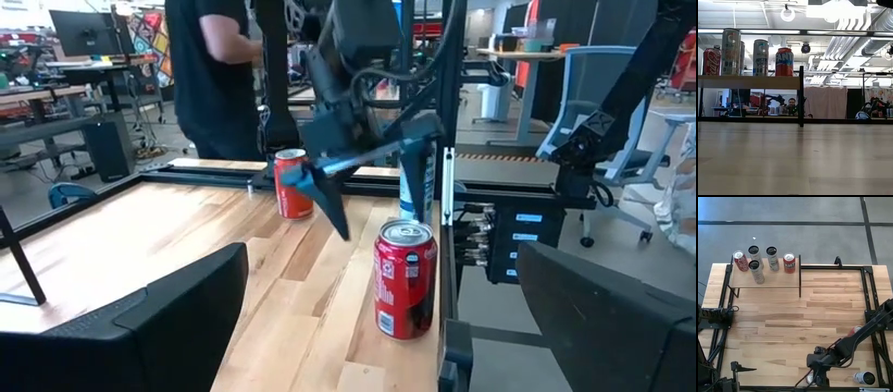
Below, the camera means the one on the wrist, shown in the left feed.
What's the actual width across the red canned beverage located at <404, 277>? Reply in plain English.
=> The estimated width of the red canned beverage located at <404, 277> is 61 millimeters.
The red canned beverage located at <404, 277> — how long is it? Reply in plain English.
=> Measured end to end, the red canned beverage located at <404, 277> is approximately 132 millimeters.
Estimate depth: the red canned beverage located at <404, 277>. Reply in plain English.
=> Relative to the camera, the red canned beverage located at <404, 277> sits at a depth of 355 millimeters.
